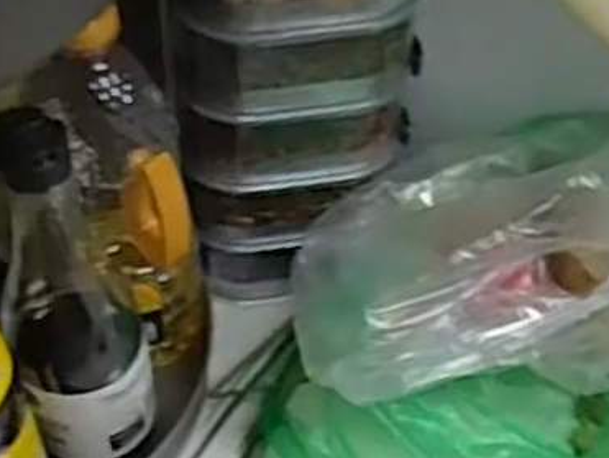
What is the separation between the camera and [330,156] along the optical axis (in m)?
0.682

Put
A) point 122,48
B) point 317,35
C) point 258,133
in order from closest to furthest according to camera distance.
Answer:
point 122,48, point 317,35, point 258,133

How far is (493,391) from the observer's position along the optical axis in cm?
69.2

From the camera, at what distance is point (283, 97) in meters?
0.634

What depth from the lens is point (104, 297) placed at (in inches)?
21.45

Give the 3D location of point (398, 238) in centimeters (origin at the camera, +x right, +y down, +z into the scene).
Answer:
(5.7, 0.6, 69.2)

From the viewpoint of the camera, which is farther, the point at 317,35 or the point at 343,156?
the point at 343,156

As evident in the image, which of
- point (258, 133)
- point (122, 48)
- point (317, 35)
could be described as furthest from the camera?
point (258, 133)

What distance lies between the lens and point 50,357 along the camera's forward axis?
21.66 inches

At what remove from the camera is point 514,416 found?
26.89 inches

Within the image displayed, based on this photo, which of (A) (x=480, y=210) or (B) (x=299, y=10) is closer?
(B) (x=299, y=10)

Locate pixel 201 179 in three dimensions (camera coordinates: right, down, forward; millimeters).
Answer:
(-62, -29, 671)

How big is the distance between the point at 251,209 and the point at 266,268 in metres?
0.059

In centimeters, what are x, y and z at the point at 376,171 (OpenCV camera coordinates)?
(4.5, -3.5, 70.2)

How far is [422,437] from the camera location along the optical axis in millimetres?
645

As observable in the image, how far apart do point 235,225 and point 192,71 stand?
0.425ft

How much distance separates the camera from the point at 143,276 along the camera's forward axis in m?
0.600

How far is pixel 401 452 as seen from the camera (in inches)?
24.99

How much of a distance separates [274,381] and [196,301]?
0.245 ft

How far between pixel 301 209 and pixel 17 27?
1.122 feet

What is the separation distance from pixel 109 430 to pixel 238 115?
191 mm

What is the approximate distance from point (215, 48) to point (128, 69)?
0.078 meters
